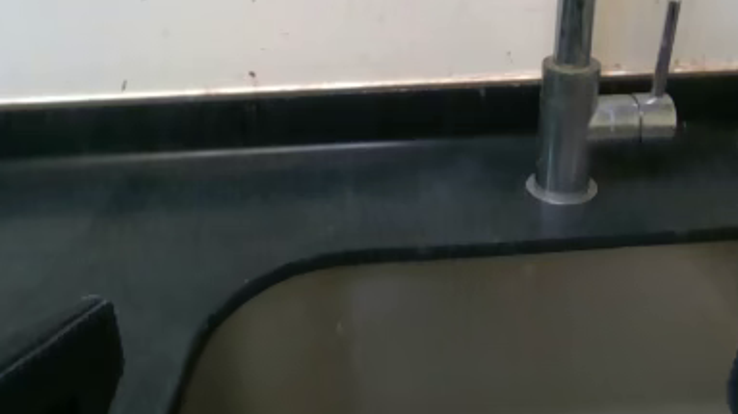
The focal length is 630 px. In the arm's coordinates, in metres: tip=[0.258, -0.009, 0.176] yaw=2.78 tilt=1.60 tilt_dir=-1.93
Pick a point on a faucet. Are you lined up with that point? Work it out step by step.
Faucet: at (584, 118)
Spot straight below the gripper: below the picture
Offset right in the picture ≈ 0.096 m
Offset up in the picture ≈ 0.331 m
Picture right, in the arm's axes = (cos(yaw), sin(yaw)) = (cos(2.78), sin(2.78)) = (-0.935, 0.354)
Picture up, in the arm's axes = (-sin(yaw), cos(yaw)) = (-0.354, -0.935)
Move = offset right · picture right + offset up · picture up = 0.096 · (-0.935, 0.354) + 0.331 · (-0.354, -0.935) = (-0.207, -0.276) m
Target = tip + move = (0.258, -0.009) + (-0.207, -0.276) = (0.051, -0.285) m
Length of the move = √((-0.207)² + (-0.276)²) = 0.345 m
Lined up (within 0.02 m)? 0.345 ≥ 0.02, so no
